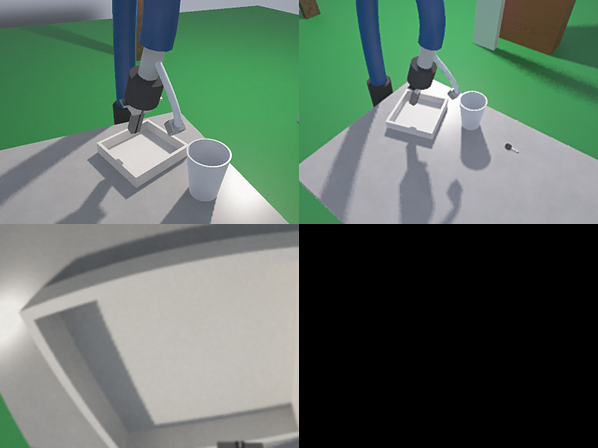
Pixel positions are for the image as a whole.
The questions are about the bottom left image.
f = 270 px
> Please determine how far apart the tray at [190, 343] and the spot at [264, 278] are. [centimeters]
6.4
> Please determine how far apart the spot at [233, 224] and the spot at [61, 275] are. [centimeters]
10.6
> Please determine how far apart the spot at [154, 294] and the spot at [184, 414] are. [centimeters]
11.2
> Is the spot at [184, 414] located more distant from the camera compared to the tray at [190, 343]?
Yes
